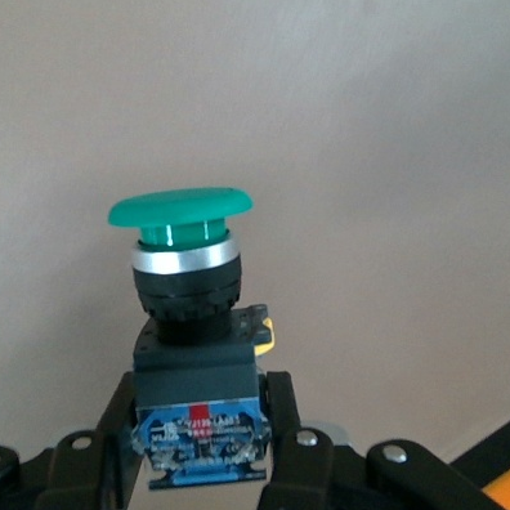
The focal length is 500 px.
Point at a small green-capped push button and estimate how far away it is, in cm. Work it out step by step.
Position in the image: (174, 219)
Edges: (121, 226), (241, 213)
Size in pixels = √((241 − 121)² + (226 − 213)²) = 121 px
Real size ≈ 3.2 cm
Depth = focal length × real size ÷ size in pixels = 500 × 3.2 ÷ 121 = 13.2 cm
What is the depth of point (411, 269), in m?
0.313
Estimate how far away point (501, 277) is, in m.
0.316
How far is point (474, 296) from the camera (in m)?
0.318
